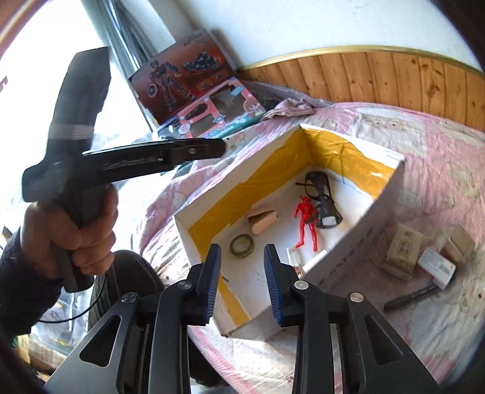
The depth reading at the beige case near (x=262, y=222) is 0.347 m.
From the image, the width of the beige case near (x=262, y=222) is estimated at 0.051 m.
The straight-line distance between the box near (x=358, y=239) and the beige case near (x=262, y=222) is 0.194 m.
